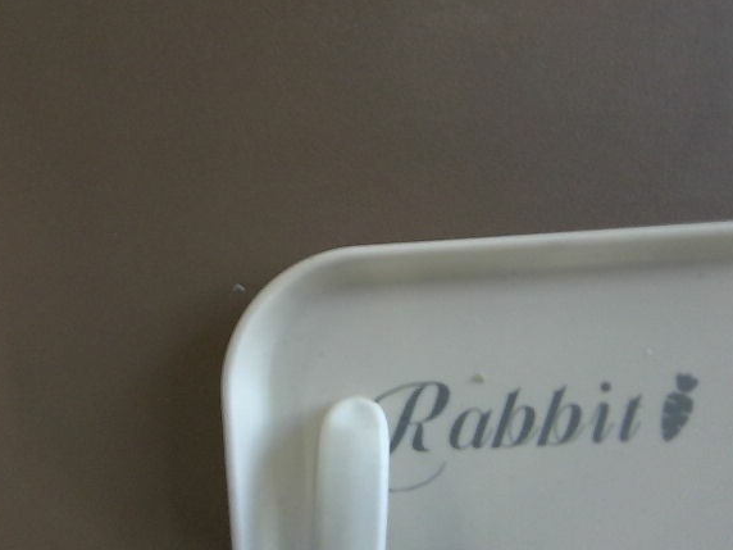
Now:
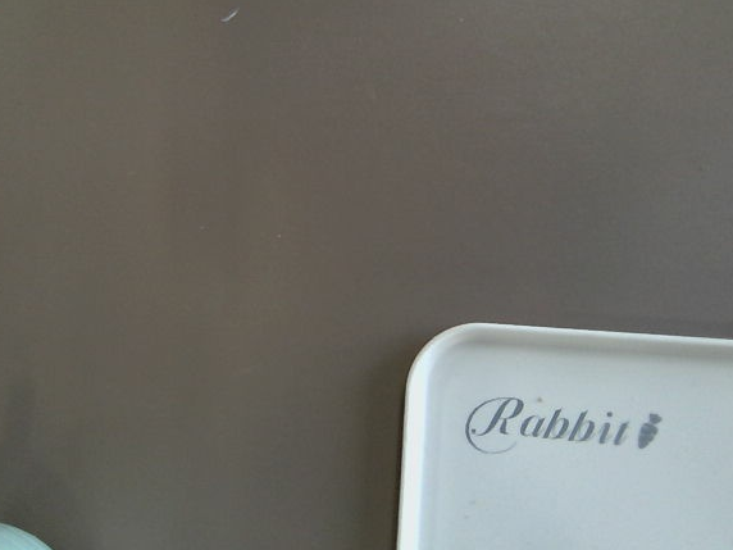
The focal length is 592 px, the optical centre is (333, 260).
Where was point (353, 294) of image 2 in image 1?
[109, 229]
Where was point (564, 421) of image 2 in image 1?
[526, 411]
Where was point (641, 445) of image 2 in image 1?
[667, 435]
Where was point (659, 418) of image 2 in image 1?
[693, 381]
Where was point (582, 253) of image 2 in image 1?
[523, 93]
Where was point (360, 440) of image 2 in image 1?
[160, 502]
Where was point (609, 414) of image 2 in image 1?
[605, 387]
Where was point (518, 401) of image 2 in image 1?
[439, 388]
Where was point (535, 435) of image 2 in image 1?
[476, 445]
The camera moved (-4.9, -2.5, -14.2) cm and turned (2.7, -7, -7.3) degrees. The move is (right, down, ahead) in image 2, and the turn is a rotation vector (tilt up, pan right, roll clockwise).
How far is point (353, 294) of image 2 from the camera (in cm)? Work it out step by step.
In image 1: (109, 229)
Lens distortion: small
Without the rotation = (109, 229) rotated by (-2.7, 7, 7.3) degrees = (192, 235)
Parallax in x = 192 - 353 = -161 px
Pixels from centre = 192 - 333 = -141 px
Depth = (focal length * move right - pixels from centre * move ahead) / parallax = (592 * (-4.9) - (-141) * (-14.2)) / (-161) = (-2900.8 - 2002.2) / (-161) = -4903 / (-161) = 30.5 cm
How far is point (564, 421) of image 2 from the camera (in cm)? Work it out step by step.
In image 1: (526, 411)
Lens distortion: small
Without the rotation = (526, 411) rotated by (-2.7, 7, 7.3) degrees = (589, 479)
Parallax in y = 479 - 421 = 58 px
Pixels from centre = 479 - 260 = 219 px
Depth = (focal length * move down - pixels from centre * move ahead) / parallax = (592 * (-2.5) - 219 * (-14.2)) / 58 = (-1480 - (-3109.8)) / 58 = 1629.8 / 58 = 28.1 cm
